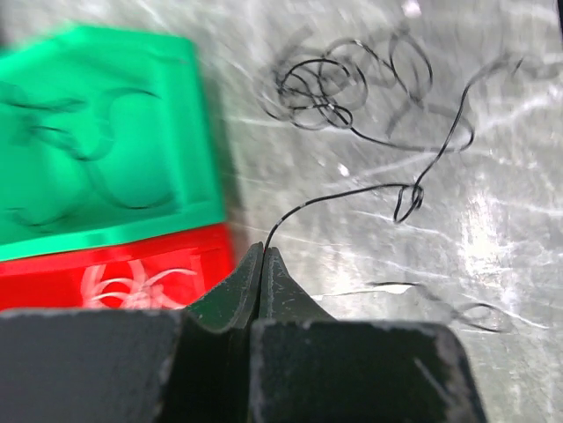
distance from camera to the point at [550, 198]?
A) 82.3 cm
B) 41.0 cm
C) 165.2 cm
D) 20.4 cm
D
distance from camera to the point at [230, 34]?
A) 14.6 cm
B) 24.1 cm
B
distance from camera to the point at [88, 226]?
A) 16.3 cm
B) 64.9 cm
C) 40.9 cm
D) 25.8 cm
D
distance from camera to the point at [50, 367]?
A) 1.9 cm
B) 5.0 cm
C) 3.1 cm
C
distance from camera to the point at [335, 144]?
A) 23.2 cm
B) 11.5 cm
A
